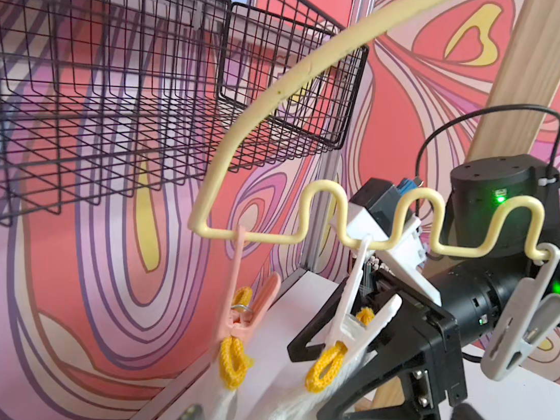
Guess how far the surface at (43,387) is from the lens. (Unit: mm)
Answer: Approximately 356 millimeters
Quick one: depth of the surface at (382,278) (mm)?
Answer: Approximately 277 millimeters
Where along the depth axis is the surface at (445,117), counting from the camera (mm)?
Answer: Approximately 636 millimeters
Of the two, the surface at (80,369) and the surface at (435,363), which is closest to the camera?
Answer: The surface at (435,363)
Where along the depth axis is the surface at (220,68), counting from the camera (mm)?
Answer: Approximately 364 millimeters
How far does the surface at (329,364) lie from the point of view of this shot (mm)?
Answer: Approximately 196 millimeters
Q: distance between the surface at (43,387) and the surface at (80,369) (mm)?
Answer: Approximately 35 millimeters
